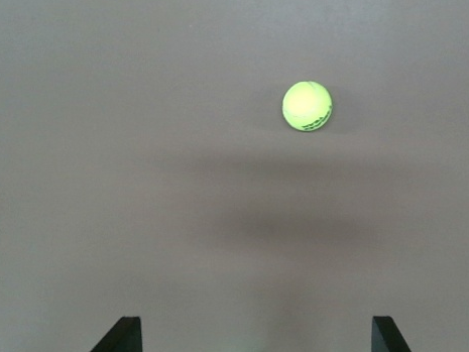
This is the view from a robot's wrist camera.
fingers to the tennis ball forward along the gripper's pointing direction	35.2 centimetres
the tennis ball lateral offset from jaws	4.1 centimetres right
